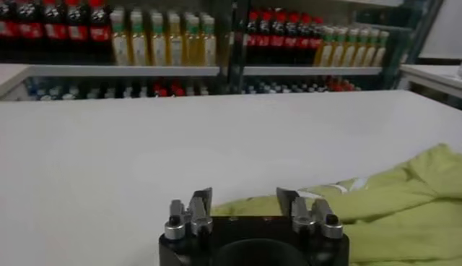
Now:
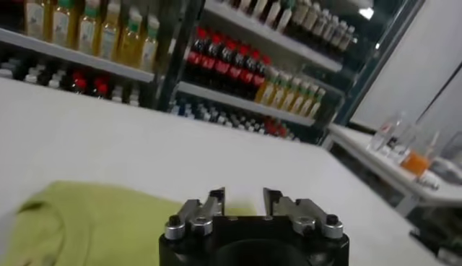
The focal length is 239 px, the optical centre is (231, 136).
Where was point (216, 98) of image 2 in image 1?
[278, 73]
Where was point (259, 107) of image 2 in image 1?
[320, 69]
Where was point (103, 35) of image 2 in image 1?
[172, 45]
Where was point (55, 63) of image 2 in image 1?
[137, 83]
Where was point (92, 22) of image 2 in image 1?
[161, 37]
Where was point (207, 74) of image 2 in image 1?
[264, 52]
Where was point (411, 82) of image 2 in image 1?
out of view
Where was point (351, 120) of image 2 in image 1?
[420, 56]
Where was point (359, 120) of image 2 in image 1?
[431, 53]
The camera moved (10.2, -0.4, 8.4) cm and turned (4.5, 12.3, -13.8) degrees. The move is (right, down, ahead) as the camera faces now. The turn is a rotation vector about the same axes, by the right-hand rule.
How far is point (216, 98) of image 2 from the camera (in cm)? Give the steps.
Match in image 1: (278, 73)
Lens distortion: small
Without the rotation = (278, 73) rotated by (-4.5, -12.3, 13.8) degrees = (237, 100)
Shift in x = 237 - 216 = 21 px
Pixels from centre = 237 - 231 = 6 px
Depth = (focal length * move right - pixels from centre * move ahead) / shift = (239 * 10.2 - 6 * 8.4) / 21 = (2437.8 - 50.4) / 21 = 2387.4 / 21 = 113.7 cm
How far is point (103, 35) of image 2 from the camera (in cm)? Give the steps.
Match in image 1: (172, 45)
Lens distortion: small
Without the rotation = (172, 45) rotated by (-4.5, -12.3, 13.8) degrees = (140, 42)
Shift in x = 140 - 103 = 37 px
Pixels from centre = 140 - 231 = -91 px
Depth = (focal length * move right - pixels from centre * move ahead) / shift = (239 * 10.2 - (-91) * 8.4) / 37 = (2437.8 - (-764.4)) / 37 = 3202.2 / 37 = 86.5 cm
